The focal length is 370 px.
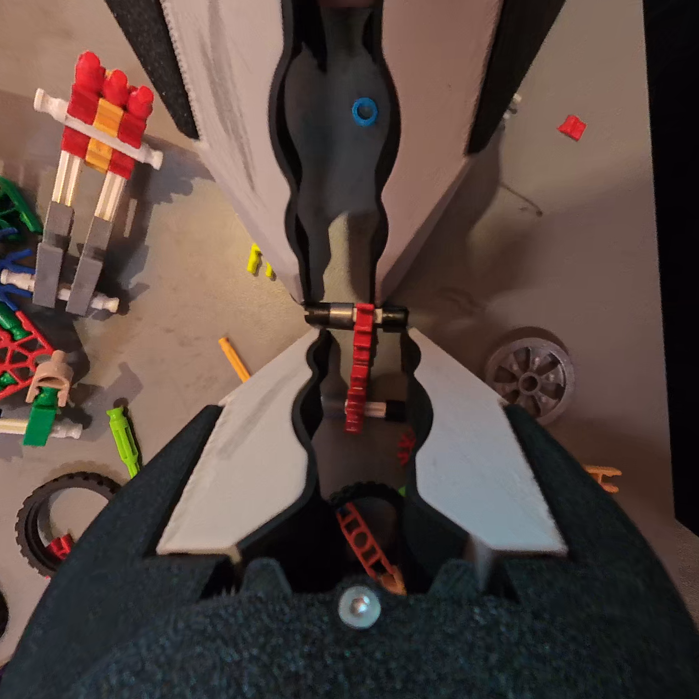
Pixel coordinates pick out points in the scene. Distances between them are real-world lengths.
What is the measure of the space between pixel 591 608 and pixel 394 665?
31 mm

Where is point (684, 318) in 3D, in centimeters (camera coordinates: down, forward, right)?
(-1.3, 15.3, 14.5)

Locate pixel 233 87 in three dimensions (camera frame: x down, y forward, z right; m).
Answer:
(-0.060, 0.091, -0.026)

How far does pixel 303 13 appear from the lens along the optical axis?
8.8 cm

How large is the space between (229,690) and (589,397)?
0.551ft

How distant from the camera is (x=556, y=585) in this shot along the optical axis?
54 mm

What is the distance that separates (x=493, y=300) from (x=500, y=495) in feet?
0.34

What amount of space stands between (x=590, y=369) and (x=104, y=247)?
0.20 metres

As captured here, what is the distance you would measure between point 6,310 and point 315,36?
145 millimetres

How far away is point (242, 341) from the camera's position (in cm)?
15.6

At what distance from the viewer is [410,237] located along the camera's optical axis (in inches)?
4.52

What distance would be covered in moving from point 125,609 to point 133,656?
0.01 m

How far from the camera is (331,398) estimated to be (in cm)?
15.8

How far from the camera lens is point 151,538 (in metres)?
0.06

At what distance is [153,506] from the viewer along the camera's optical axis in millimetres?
69

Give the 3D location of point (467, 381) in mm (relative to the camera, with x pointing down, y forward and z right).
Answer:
(9, 101, 33)

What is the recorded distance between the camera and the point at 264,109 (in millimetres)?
93

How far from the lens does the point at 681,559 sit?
1.18 metres
